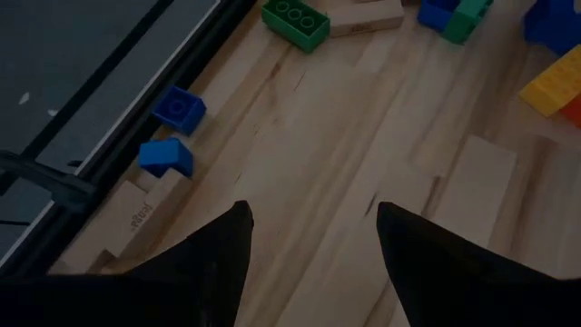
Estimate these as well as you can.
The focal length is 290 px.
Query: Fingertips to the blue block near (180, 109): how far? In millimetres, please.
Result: about 200 mm
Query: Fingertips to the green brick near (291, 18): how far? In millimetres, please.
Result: about 235 mm
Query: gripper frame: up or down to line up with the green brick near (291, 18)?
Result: up
